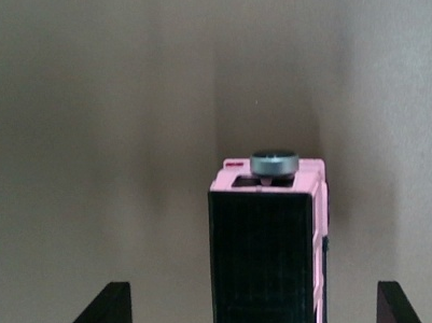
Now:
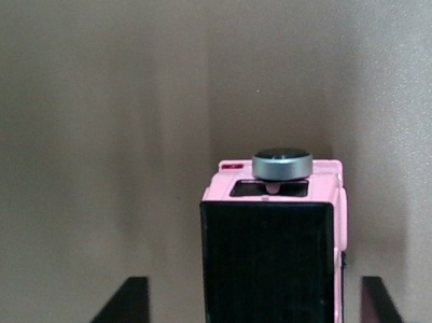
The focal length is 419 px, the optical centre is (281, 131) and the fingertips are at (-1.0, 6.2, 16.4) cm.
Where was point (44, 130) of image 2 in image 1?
[76, 131]
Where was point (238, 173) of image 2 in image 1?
[239, 170]
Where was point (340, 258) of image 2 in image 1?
[322, 239]
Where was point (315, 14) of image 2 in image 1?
[313, 18]
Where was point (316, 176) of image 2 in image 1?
[301, 172]
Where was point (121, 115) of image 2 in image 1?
[141, 117]
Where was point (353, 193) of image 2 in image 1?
[346, 179]
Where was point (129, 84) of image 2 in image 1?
[148, 90]
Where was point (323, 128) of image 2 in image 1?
[318, 124]
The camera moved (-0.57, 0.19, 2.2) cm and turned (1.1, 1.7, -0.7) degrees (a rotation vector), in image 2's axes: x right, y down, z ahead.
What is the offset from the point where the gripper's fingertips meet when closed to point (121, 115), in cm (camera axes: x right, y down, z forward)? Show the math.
In image 1: (141, 117)
Lens distortion: small
Corrected for the turn = (141, 117) rotated by (-1.1, -1.7, 0.7) degrees = (127, 123)
Shift in y = 123 - 115 = 8 px, too small to triangulate
Depth ≈ 18.0 cm
Right of the camera = (x - centre x) × depth / focal length = (121 - 281) × 18.0 / 419 = -6.9 cm
Down from the camera = (y - centre y) × depth / focal length = (115 - 131) × 18.0 / 419 = -0.7 cm
From the fingertips = (right, down, depth) - fingertips = (-6.9, -0.7, 18.0) - (-1.0, 6.2, 16.4) = (-5.9, -6.9, 1.6) cm
Between the fingers? no
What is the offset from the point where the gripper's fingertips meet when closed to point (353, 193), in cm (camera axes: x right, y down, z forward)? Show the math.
In image 1: (346, 179)
Lens distortion: small
Corrected for the turn = (346, 179) rotated by (-1.1, -1.7, 0.7) degrees = (333, 188)
Shift in x = 333 - 353 = -20 px
Pixels from centre = 333 - 281 = 52 px
Depth = (focal length × move right - pixels from centre × move ahead) / shift = (419 × (-0.57) - 52 × 2.2) / (-20) = (-238.83 - 114.4) / (-20) = -353.23 / (-20) = 17.7 cm
Right of the camera = (x - centre x) × depth / focal length = (353 - 281) × 17.7 / 419 = 3.0 cm
Down from the camera = (y - centre y) × depth / focal length = (193 - 131) × 17.7 / 419 = 2.6 cm
From the fingertips = (right, down, depth) - fingertips = (3.0, 2.6, 17.7) - (-1.0, 6.2, 16.4) = (4.0, -3.6, 1.3) cm
Between the fingers? no
